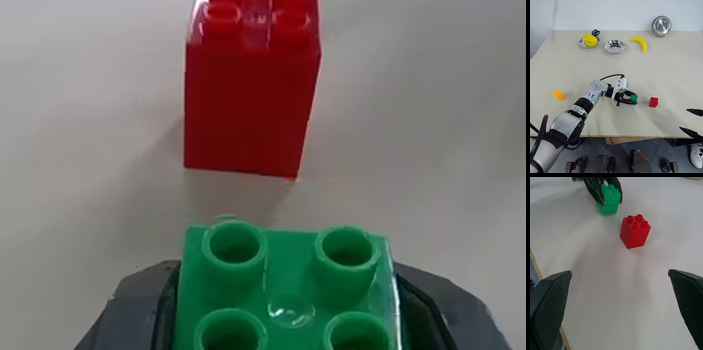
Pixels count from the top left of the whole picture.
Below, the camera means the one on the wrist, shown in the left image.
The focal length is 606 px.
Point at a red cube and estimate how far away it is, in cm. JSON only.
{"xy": [251, 70], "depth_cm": 14.7}
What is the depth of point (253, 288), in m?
0.084
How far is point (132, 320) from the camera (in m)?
0.075
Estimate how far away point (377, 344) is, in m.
0.075
